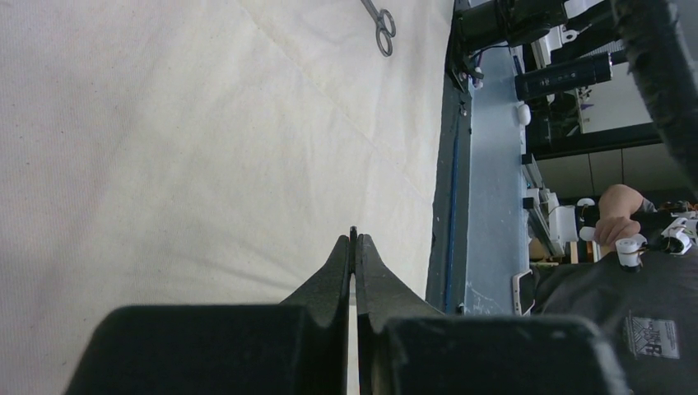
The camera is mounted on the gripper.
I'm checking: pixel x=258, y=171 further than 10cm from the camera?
Yes.
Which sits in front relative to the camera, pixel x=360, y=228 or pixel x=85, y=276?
Pixel x=85, y=276.
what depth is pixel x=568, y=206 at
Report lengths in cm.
~105.5cm.
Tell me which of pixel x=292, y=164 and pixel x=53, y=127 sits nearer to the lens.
Pixel x=53, y=127.
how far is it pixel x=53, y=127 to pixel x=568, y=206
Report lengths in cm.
~119.3cm.
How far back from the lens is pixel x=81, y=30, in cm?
~13.7cm.
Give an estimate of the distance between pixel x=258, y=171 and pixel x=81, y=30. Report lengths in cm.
~9.9cm.
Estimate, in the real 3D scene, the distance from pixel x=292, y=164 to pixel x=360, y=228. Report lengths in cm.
~8.4cm.
